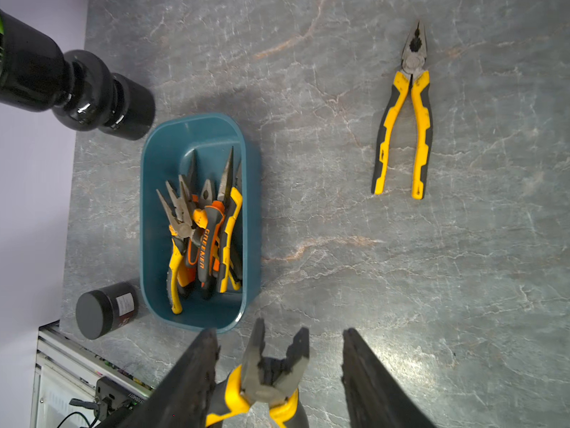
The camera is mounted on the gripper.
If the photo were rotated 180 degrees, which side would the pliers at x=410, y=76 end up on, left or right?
left
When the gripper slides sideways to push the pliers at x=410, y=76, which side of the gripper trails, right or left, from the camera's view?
left
